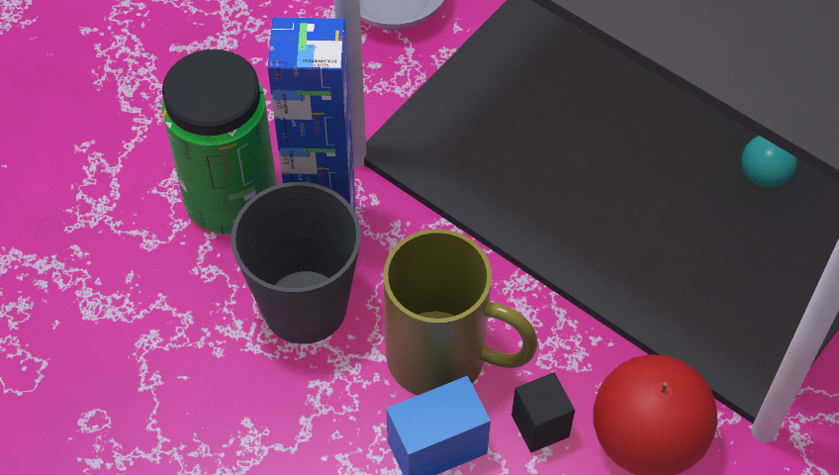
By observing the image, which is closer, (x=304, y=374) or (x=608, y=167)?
(x=304, y=374)

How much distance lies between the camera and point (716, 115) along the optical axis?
1153 mm

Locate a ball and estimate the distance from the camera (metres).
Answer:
(767, 163), 1.087 metres

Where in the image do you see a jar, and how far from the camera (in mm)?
(218, 136), 1001 mm

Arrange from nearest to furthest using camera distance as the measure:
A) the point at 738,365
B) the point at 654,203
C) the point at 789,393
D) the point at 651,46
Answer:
1. the point at 651,46
2. the point at 789,393
3. the point at 738,365
4. the point at 654,203

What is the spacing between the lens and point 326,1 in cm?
122.3

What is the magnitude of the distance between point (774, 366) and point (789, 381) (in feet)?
0.325

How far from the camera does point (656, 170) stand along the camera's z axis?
112.5cm

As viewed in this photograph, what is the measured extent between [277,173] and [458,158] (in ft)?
0.450

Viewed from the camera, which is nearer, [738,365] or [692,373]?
[692,373]

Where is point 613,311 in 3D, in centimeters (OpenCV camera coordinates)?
(13.8, 5.2, 106.2)

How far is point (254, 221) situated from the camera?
3.337 feet

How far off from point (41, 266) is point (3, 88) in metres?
0.170

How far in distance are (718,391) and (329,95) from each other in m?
0.338

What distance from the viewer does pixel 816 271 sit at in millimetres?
1080

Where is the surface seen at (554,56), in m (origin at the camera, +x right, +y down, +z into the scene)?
(0.106, -0.142, 1.182)

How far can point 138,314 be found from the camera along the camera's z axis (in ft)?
3.509

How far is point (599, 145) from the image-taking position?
1137mm

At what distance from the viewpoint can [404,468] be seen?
99.2cm
